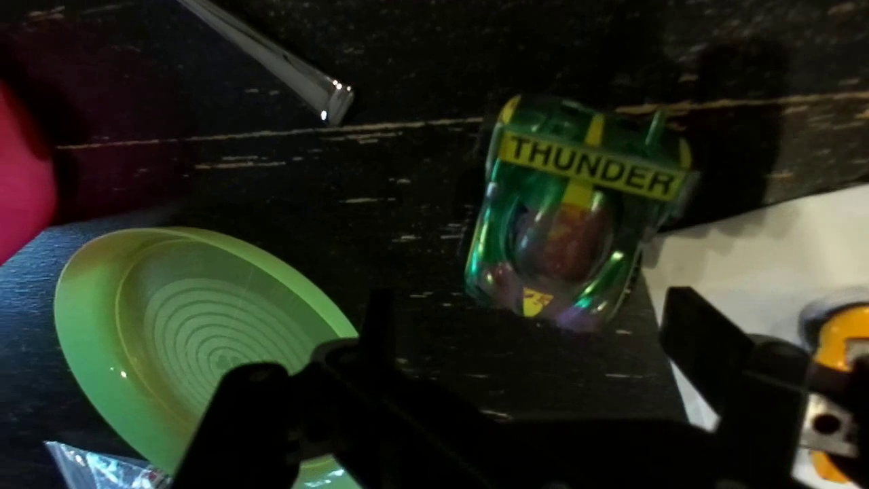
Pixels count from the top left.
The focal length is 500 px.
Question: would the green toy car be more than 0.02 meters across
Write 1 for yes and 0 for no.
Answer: 1

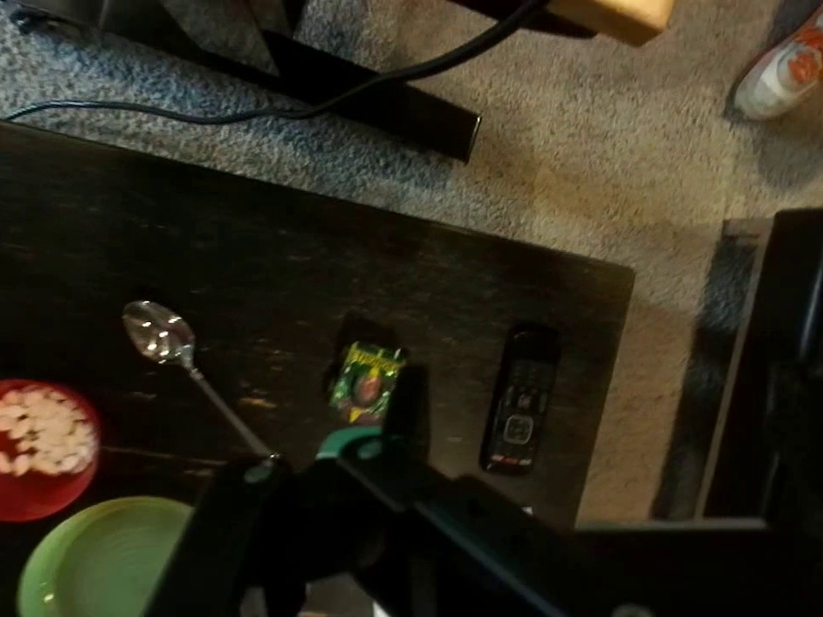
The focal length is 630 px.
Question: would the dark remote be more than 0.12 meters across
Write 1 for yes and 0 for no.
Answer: 0

